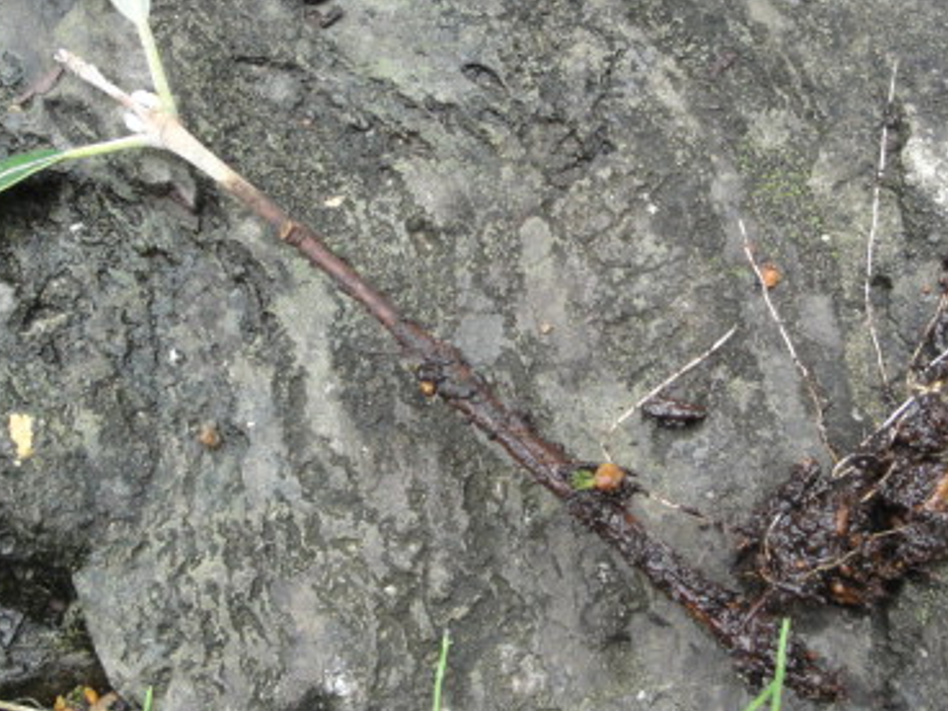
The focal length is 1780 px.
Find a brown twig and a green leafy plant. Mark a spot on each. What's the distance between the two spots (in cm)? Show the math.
Brown twig: pixel (498, 416), depth ≈ 30.2 cm
Green leafy plant: pixel (153, 117), depth ≈ 30.7 cm
Offset in the image plane ≈ 7.8 cm
Depth offset = 30.7 - 30.2 = 0.5 cm
Straight-line distance = √(offset in the image plane² + depth offset²) = √(7.8² + 0.5²) = 7.8 cm
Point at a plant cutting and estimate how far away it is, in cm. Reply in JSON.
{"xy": [781, 542], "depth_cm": 29.0}
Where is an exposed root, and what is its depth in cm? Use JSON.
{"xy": [902, 454], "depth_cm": 29.6}
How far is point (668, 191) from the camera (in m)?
0.320
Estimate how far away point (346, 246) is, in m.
0.314
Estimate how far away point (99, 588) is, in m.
0.293
